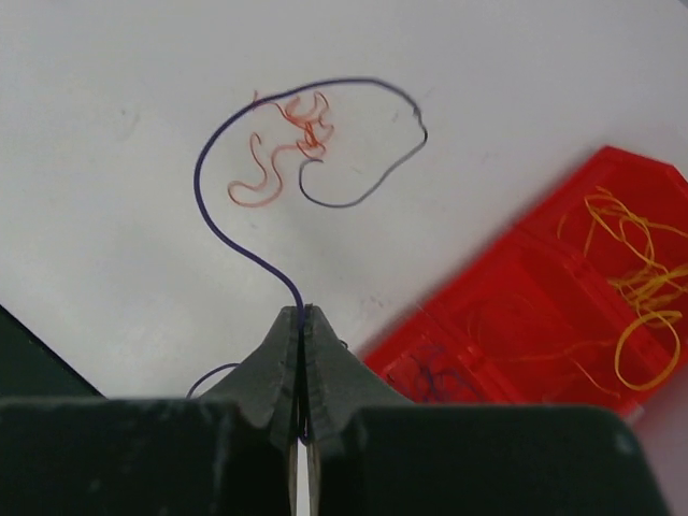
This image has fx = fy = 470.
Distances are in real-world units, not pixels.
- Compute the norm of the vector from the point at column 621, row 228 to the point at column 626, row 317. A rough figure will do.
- Roughly 11 centimetres in a straight line.
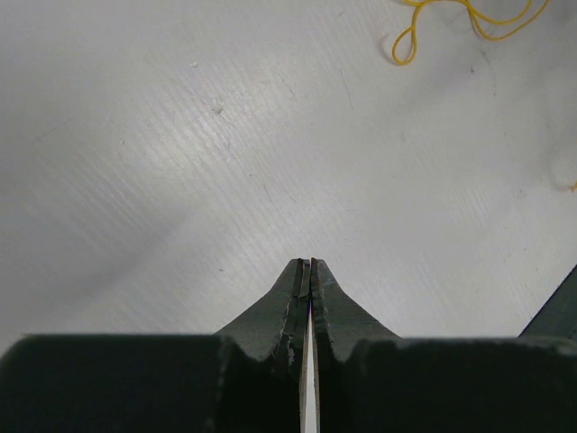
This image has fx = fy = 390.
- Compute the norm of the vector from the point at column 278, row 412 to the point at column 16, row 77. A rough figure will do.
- Roughly 17 centimetres in a straight line.
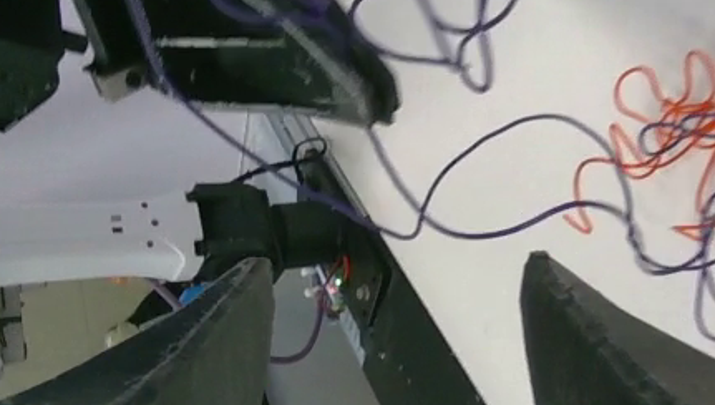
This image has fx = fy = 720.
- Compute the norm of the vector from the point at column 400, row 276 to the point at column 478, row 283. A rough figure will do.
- Roughly 12 centimetres in a straight line.
